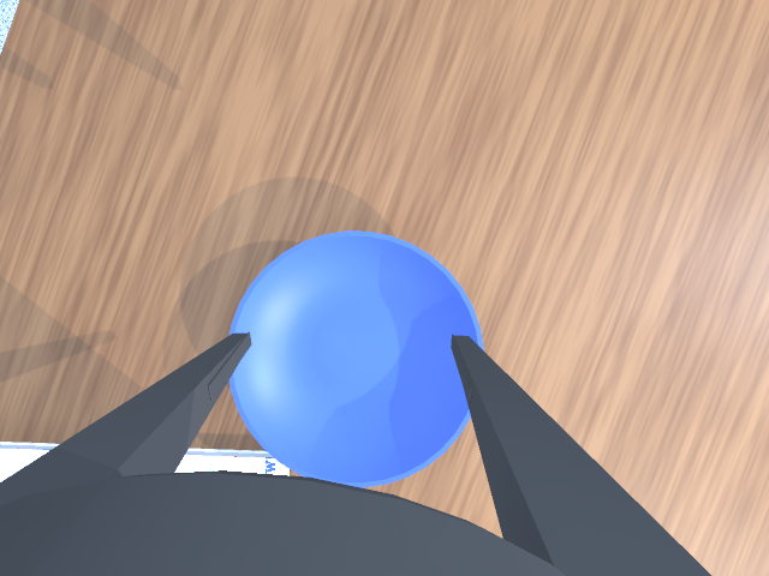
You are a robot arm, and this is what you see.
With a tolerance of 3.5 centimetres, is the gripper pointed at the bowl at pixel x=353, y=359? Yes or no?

No.

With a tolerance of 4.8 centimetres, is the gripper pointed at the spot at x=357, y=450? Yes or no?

No.

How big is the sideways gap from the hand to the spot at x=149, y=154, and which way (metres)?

Left 0.152 metres.

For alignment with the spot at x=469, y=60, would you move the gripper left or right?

Right.

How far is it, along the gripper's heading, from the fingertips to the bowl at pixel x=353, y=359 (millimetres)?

92 millimetres.

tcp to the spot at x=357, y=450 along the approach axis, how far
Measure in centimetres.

6.0 centimetres.

